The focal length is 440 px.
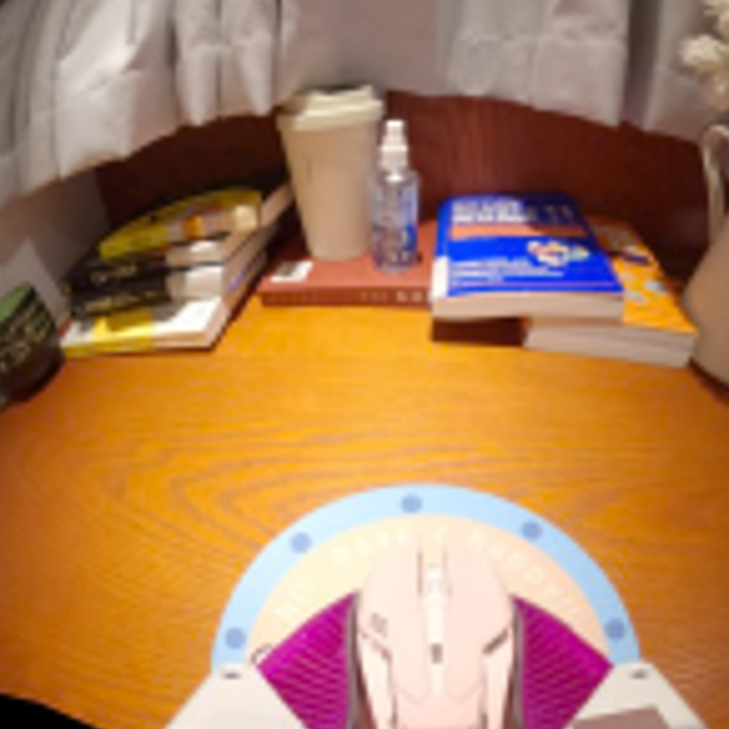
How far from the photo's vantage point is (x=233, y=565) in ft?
0.736

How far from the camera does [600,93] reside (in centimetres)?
22.7

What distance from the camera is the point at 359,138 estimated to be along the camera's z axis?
33.1 cm

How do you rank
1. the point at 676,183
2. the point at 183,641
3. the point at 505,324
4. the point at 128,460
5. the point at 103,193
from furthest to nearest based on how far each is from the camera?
1. the point at 103,193
2. the point at 676,183
3. the point at 505,324
4. the point at 128,460
5. the point at 183,641

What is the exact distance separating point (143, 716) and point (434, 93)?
1.703 ft

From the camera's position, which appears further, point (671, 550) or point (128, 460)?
point (128, 460)

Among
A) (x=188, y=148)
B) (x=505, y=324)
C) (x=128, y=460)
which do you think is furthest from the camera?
(x=188, y=148)

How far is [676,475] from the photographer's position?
0.231 meters

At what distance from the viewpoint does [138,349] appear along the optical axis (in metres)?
0.382

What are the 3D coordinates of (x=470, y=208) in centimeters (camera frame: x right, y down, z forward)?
(10.4, -16.6, 43.1)

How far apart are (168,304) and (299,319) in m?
0.131

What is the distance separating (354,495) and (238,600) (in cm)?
9.2

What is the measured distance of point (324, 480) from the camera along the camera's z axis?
0.860ft

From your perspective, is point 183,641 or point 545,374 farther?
point 545,374

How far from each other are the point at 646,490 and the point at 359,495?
18.1 cm

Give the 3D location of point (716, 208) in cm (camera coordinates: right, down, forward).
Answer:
(31.9, -16.7, 29.6)

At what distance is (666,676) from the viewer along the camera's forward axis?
0.460 feet

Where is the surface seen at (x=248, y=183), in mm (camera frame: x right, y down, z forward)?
(-129, -198, 437)

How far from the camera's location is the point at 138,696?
0.163m

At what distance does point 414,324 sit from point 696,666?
32.6 cm

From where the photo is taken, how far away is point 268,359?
13.96 inches

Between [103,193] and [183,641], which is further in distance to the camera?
[103,193]

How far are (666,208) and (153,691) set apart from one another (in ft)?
2.127
